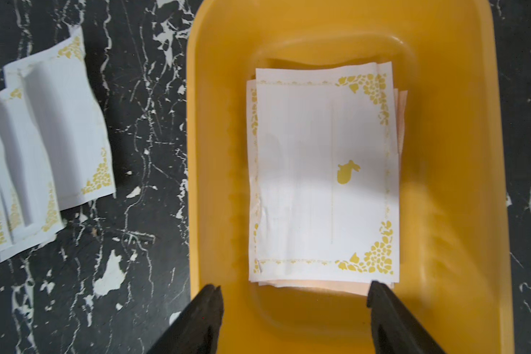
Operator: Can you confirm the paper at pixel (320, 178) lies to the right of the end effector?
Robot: yes
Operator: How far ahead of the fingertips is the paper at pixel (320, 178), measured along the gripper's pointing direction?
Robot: Close to 3in.
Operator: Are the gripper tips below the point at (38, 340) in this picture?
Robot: No.
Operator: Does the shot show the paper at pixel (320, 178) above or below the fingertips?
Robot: The paper at pixel (320, 178) appears above the fingertips in the shot.
